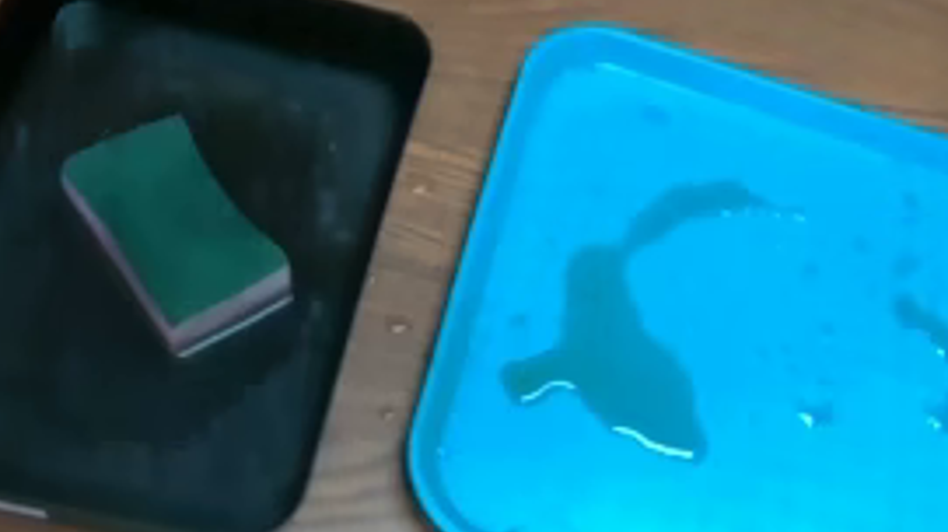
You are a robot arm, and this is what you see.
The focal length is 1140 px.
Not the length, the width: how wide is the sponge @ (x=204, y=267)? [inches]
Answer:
The true width of the sponge @ (x=204, y=267) is 2.1 inches.
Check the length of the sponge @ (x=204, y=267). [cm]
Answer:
The true length of the sponge @ (x=204, y=267), not its pixel size, is 9.9 centimeters.
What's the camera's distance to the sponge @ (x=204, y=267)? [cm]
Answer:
The depth of the sponge @ (x=204, y=267) is 46.9 centimeters.
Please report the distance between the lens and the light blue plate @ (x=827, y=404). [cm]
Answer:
Measured from the camera, the light blue plate @ (x=827, y=404) is 54.9 centimeters away.
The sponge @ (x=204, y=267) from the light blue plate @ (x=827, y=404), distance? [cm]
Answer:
The distance separating the sponge @ (x=204, y=267) and the light blue plate @ (x=827, y=404) is roughly 28.9 centimeters.
